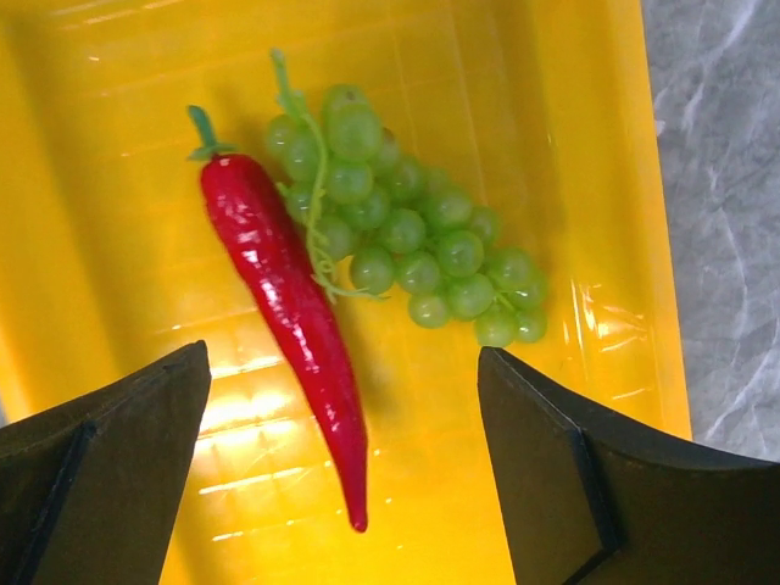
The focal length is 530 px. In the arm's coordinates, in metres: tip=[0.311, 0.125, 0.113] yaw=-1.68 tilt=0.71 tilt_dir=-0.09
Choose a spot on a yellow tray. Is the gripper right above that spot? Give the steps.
Yellow tray: pixel (40, 90)
Going straight down, the gripper lands at: (356, 296)
Offset right in the image: about -0.134 m
Offset up in the image: about 0.091 m
Image right, in the arm's axes = (cos(yaw), sin(yaw)) = (cos(-1.68), sin(-1.68)) = (-0.109, -0.994)
Image up, in the arm's axes = (-sin(yaw), cos(yaw)) = (0.994, -0.109)
Move = offset right * image right + offset up * image up = -0.134 * (-0.109, -0.994) + 0.091 * (0.994, -0.109) = (0.105, 0.123) m
Target = tip + move = (0.311, 0.125) + (0.105, 0.123) = (0.416, 0.248) m
Length of the move = sqrt(0.105^2 + 0.123^2) = 0.162 m
Lined up (within 0.02 m)? 0.162 >= 0.02, so no
